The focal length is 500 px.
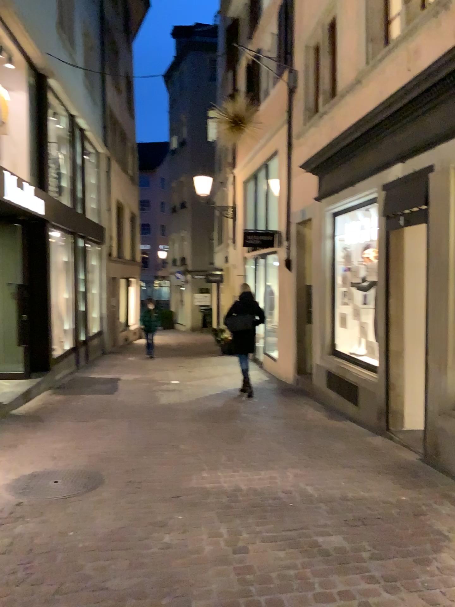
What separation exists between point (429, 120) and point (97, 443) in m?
4.17

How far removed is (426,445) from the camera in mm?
4180

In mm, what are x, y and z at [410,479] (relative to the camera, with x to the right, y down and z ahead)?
(1404, 1393, 3857)

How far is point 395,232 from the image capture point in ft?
15.4

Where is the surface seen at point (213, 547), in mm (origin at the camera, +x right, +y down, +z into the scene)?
(-75, 1424, 2863)

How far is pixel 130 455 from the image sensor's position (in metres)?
4.57

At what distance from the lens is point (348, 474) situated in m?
3.98

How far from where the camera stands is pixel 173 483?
3.88 m

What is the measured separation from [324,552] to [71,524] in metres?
1.57

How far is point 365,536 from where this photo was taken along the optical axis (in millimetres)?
2947

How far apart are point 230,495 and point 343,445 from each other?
1.54 meters

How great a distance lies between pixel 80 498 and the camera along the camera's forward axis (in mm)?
3594

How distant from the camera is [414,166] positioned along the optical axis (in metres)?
4.36

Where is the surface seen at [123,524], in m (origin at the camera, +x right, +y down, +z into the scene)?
(-0.65, 1.43, 3.18)

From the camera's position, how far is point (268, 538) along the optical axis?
2959 millimetres
